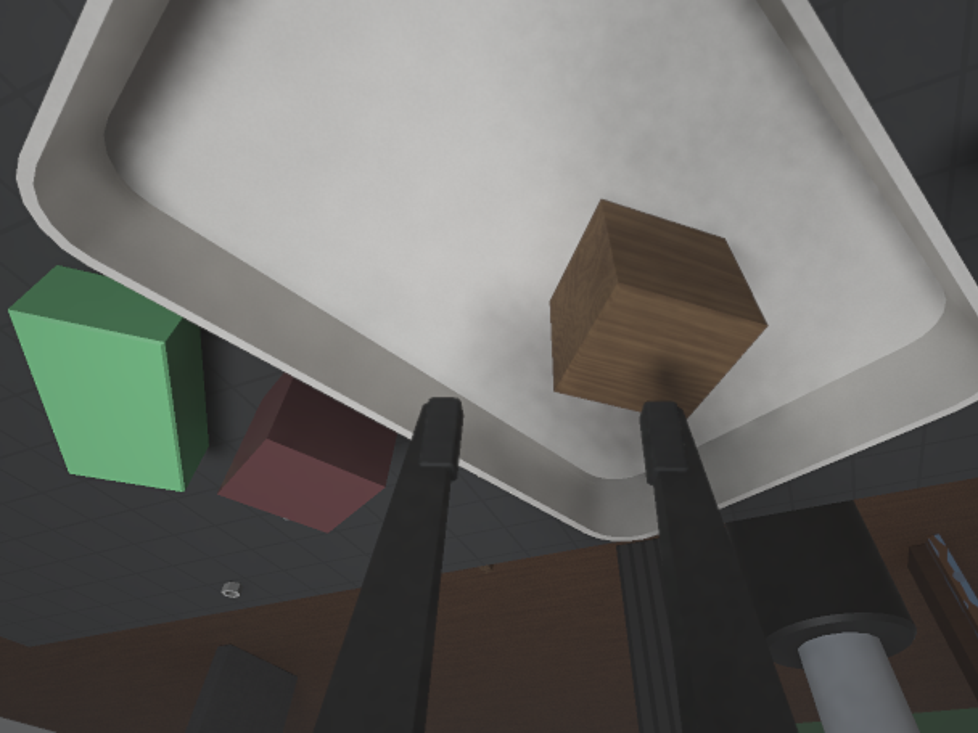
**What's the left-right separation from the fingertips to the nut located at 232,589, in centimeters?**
left: 17.9 centimeters

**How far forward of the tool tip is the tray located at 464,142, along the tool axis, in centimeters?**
6.4 centimeters

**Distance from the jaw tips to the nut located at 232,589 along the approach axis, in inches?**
0.5 inches

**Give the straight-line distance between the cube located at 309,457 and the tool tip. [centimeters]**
9.2 centimeters

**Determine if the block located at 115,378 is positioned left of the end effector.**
yes

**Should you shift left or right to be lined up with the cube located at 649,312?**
right

